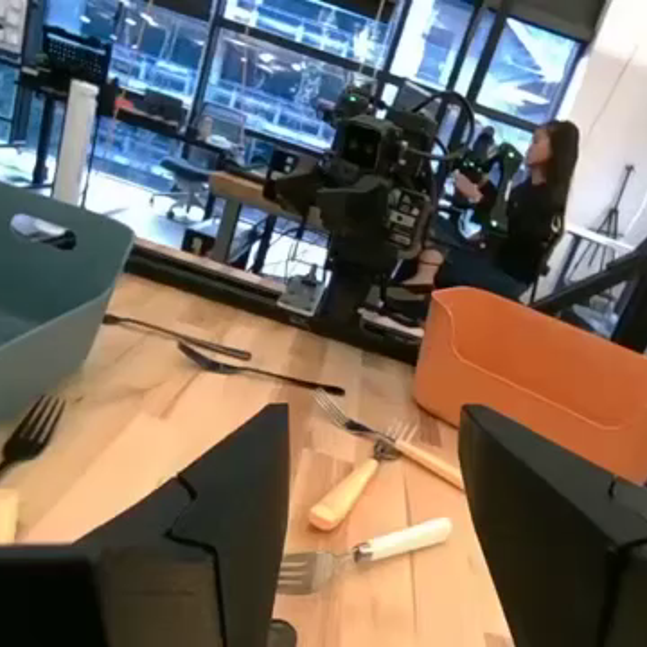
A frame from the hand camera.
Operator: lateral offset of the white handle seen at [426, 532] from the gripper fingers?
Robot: Right by 5.9 centimetres.
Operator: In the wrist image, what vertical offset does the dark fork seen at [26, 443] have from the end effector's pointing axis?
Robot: Down by 13.6 centimetres.
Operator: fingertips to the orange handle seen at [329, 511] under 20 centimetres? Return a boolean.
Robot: False
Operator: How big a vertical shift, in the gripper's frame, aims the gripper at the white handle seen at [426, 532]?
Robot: Down by 20.7 centimetres.
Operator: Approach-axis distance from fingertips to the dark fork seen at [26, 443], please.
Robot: 22.1 centimetres.
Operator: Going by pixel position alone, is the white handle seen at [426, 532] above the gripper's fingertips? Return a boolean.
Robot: False.
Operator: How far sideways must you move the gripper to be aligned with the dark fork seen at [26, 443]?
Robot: Left by 19.8 centimetres.
